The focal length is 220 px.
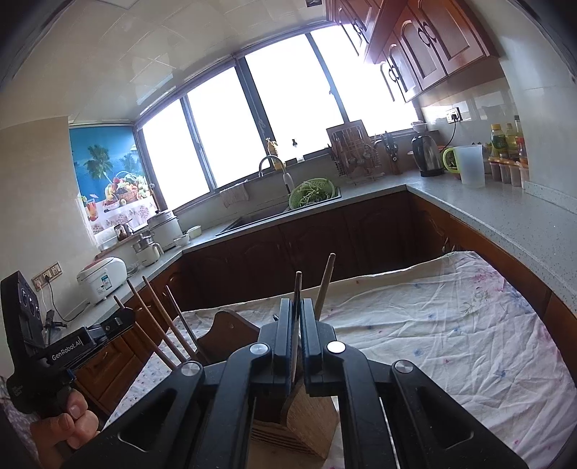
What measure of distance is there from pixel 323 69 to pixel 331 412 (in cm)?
206.0

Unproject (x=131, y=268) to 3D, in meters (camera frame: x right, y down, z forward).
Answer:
(-1.179, 0.153, 1.307)

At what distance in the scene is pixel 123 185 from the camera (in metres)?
1.60

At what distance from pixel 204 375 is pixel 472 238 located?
2.160 feet

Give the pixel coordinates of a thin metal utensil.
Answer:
(296, 289)

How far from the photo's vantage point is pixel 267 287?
1.37 m

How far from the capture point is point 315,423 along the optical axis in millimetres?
152

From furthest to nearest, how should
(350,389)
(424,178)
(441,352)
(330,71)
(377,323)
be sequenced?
(330,71), (424,178), (377,323), (441,352), (350,389)

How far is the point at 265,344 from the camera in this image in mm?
82

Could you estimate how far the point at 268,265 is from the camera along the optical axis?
1.31 metres

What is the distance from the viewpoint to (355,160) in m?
1.33

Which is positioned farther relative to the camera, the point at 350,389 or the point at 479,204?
the point at 479,204

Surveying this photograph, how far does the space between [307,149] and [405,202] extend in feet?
3.23

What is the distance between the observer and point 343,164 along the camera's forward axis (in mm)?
1354

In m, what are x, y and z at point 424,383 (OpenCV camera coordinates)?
(0.044, 0.046, 0.055)

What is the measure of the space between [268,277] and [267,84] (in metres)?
1.60

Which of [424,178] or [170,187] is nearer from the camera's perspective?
[424,178]

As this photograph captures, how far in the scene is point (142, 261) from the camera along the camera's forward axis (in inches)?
51.40
